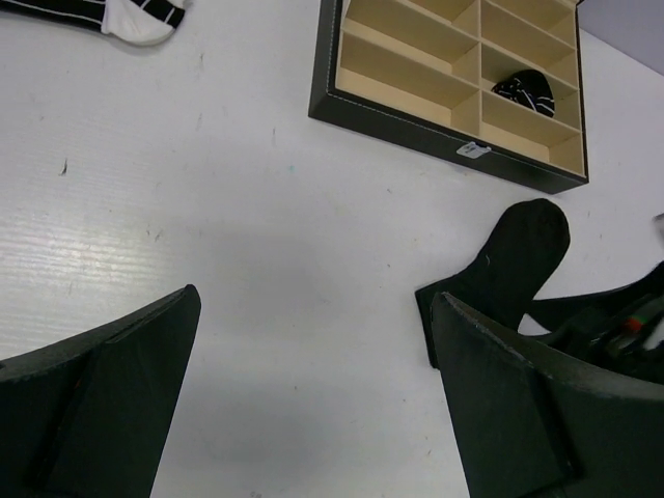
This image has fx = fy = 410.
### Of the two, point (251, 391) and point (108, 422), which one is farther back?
point (251, 391)

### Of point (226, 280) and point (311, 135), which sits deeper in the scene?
point (311, 135)

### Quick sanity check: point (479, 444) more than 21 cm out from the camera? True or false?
false

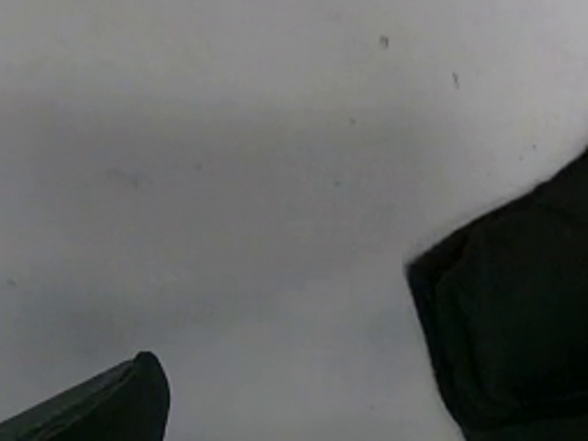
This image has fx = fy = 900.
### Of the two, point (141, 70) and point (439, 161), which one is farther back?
point (439, 161)

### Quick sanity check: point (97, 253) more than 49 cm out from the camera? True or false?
false

